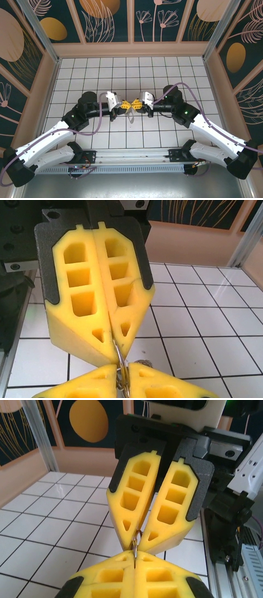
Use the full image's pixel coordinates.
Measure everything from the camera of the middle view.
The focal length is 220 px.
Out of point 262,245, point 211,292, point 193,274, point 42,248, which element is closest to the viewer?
point 42,248

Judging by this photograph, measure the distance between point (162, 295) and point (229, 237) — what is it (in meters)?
0.399

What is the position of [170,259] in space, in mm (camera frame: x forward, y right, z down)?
(808, 145, -144)

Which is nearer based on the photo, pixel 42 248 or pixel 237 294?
pixel 42 248

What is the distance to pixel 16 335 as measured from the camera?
16.39 inches

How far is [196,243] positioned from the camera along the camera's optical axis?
0.789 m

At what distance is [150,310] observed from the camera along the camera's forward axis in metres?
0.550

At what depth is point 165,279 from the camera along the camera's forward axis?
0.666m

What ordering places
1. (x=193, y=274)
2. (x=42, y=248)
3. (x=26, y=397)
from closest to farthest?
(x=42, y=248), (x=26, y=397), (x=193, y=274)

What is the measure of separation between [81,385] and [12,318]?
0.429m

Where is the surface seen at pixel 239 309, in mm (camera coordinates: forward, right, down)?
(624, 302, 29)

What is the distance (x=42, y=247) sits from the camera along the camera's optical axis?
0.301ft

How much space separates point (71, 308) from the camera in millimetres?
89

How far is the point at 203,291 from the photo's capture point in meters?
0.657

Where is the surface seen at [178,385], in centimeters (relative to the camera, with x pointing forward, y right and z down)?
(7.1, 1.5, 2.8)

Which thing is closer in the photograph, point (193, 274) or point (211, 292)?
point (211, 292)

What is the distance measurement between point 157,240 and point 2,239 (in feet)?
2.229

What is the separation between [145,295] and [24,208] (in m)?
0.074

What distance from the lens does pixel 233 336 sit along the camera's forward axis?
21.21 inches

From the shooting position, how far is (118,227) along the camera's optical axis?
0.353 feet

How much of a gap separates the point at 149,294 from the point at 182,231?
0.705 metres

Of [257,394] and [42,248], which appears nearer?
[42,248]

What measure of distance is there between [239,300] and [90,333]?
660mm
